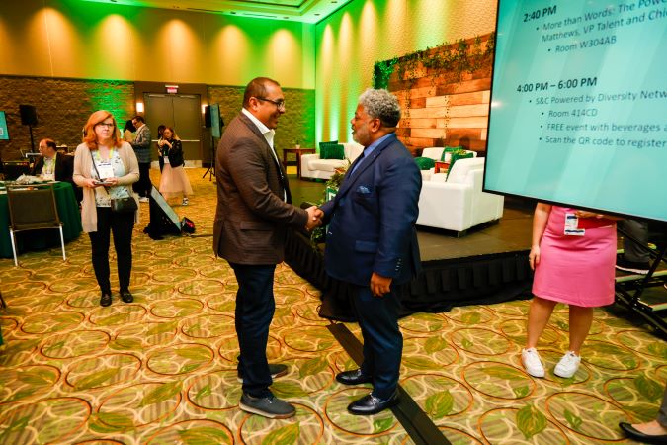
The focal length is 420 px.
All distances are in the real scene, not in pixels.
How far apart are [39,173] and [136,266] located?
2767mm

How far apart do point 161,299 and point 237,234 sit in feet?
6.59

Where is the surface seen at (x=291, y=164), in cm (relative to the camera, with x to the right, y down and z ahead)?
(-121, -169, 1235)

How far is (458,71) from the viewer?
696 cm

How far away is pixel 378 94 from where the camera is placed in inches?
73.4

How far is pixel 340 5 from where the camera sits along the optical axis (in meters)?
11.1

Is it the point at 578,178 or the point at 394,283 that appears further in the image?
the point at 394,283

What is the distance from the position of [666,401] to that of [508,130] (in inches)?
58.2

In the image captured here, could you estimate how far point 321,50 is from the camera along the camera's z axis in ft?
42.0

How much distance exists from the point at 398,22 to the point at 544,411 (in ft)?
27.3

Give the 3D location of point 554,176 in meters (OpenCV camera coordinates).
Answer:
(0.68, -0.14, 1.30)

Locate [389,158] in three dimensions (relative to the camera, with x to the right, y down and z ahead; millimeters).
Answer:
(243, -276, 1827)

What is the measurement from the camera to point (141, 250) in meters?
4.94

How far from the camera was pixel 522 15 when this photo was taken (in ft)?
4.37

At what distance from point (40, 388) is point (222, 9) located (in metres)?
11.9

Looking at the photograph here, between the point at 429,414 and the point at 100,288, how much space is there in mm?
2943

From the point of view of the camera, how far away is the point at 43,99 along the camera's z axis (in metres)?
11.3

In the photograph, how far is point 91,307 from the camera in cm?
337

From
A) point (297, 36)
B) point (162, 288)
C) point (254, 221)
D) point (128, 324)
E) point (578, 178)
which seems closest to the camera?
point (578, 178)

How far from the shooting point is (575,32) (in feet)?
3.87

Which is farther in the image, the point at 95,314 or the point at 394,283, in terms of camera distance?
the point at 95,314

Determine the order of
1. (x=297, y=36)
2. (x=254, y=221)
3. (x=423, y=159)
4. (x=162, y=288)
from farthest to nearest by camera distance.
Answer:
(x=297, y=36)
(x=423, y=159)
(x=162, y=288)
(x=254, y=221)

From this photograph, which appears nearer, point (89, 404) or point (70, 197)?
point (89, 404)
